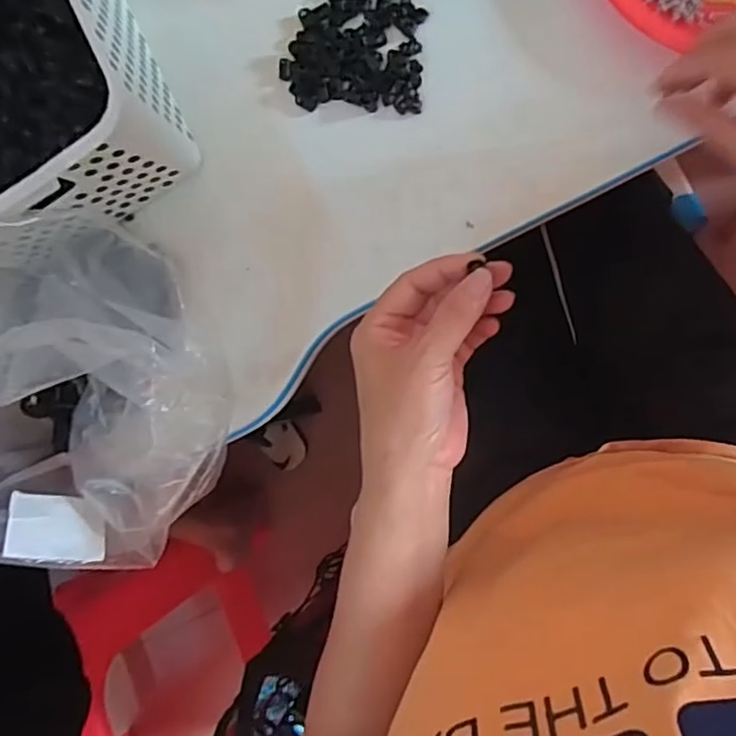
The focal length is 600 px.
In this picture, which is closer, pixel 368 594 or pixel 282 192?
pixel 368 594

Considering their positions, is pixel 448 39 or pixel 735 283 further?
pixel 735 283

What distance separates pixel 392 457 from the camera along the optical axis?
12.31 inches

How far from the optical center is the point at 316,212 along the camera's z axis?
0.465 meters

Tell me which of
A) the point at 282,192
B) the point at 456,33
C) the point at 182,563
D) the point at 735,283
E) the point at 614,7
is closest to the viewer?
the point at 614,7

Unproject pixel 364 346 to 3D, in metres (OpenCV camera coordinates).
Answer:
(0.001, -0.013, 0.336)

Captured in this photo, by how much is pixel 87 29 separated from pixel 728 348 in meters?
0.510

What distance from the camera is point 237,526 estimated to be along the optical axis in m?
1.068

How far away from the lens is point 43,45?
1.579 ft

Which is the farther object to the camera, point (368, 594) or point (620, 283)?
point (620, 283)

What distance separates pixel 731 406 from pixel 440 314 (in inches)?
11.52

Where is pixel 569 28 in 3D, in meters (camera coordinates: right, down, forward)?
(0.138, -0.233, 0.380)

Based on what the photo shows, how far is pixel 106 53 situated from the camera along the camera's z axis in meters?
0.398

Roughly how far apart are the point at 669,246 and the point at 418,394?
1.008 feet

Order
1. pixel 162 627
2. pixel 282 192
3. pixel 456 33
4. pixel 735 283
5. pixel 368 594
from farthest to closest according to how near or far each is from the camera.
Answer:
pixel 162 627, pixel 735 283, pixel 282 192, pixel 456 33, pixel 368 594

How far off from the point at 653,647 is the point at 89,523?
0.391 metres

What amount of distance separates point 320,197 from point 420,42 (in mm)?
137

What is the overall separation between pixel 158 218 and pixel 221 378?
15.6 cm

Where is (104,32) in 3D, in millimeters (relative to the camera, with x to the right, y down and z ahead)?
(-169, -222, 417)

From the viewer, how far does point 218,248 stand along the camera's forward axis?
48.7 cm

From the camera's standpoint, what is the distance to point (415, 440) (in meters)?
0.311

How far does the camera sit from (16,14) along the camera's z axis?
1.597 ft

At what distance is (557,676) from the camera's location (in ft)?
0.799
